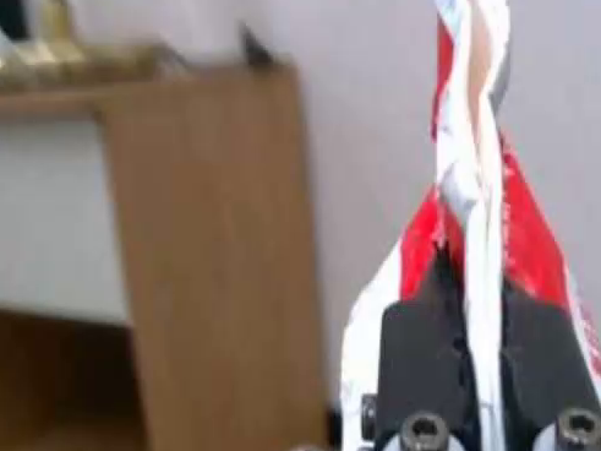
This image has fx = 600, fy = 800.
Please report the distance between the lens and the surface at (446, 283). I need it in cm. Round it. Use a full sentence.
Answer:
From the viewpoint of this photo, the surface at (446, 283) is 12 cm away.
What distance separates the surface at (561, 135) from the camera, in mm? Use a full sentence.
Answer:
From the viewpoint of this photo, the surface at (561, 135) is 692 mm away.
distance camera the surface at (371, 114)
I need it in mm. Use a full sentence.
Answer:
The distance between the lens and the surface at (371, 114) is 827 mm.
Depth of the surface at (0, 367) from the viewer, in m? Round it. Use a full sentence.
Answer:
From where the picture was taken, the surface at (0, 367) is about 0.89 m away.
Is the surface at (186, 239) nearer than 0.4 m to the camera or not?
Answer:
No.
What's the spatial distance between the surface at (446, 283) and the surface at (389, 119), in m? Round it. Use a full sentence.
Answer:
The segment joining the surface at (446, 283) and the surface at (389, 119) has a length of 0.70 m.
